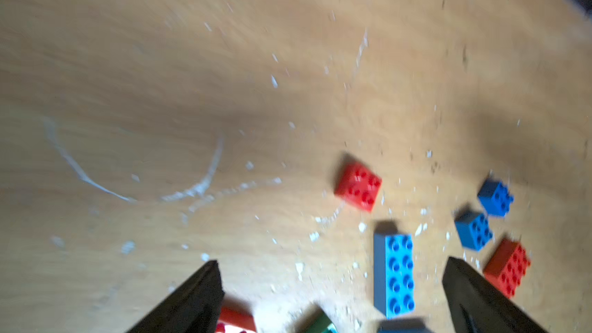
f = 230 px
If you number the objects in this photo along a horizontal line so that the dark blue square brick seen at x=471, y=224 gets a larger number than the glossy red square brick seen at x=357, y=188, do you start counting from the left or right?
Left
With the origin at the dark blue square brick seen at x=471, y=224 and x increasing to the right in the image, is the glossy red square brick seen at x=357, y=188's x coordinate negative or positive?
Negative
